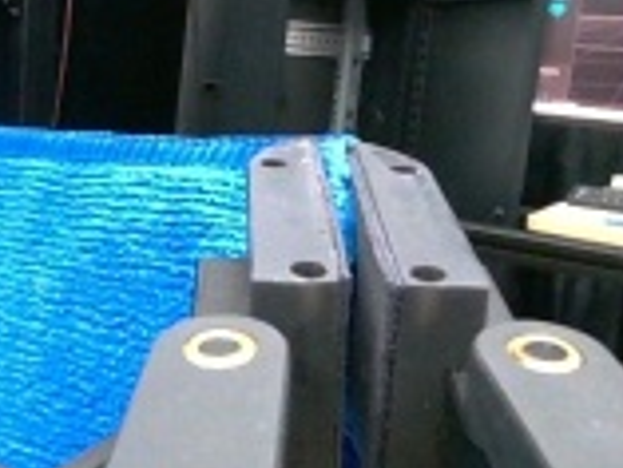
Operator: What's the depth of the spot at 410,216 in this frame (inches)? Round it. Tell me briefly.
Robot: The spot at 410,216 has a depth from the camera of 4 in.
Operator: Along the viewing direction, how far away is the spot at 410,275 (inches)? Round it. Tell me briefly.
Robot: The spot at 410,275 has a depth from the camera of 3 in.
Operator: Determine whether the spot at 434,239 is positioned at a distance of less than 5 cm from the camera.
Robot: no
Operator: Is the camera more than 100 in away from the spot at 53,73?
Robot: no
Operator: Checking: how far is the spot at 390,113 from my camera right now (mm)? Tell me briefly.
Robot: Seen from the camera, the spot at 390,113 lies at a depth of 2109 mm.
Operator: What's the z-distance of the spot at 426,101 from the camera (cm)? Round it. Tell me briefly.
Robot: In camera coordinates, the spot at 426,101 has a depth of 204 cm.
